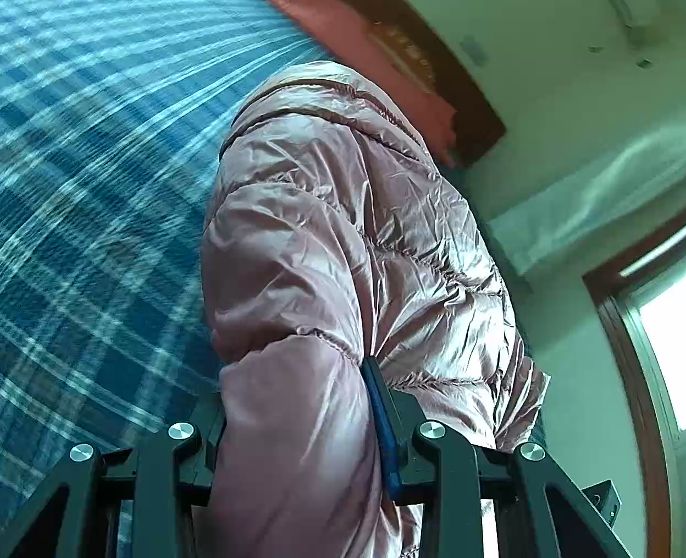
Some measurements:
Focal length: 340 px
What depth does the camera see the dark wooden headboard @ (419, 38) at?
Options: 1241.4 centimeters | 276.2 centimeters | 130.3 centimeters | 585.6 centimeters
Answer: 130.3 centimeters
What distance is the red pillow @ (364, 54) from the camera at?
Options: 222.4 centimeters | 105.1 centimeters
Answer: 105.1 centimeters
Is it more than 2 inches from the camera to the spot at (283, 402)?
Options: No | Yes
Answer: Yes
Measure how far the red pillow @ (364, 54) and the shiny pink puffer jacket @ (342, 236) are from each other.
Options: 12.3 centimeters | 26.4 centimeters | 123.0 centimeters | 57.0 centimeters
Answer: 123.0 centimeters
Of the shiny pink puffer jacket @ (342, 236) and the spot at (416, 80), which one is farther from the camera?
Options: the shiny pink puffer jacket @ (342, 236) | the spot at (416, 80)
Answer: the spot at (416, 80)
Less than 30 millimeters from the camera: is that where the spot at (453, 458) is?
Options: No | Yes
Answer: No
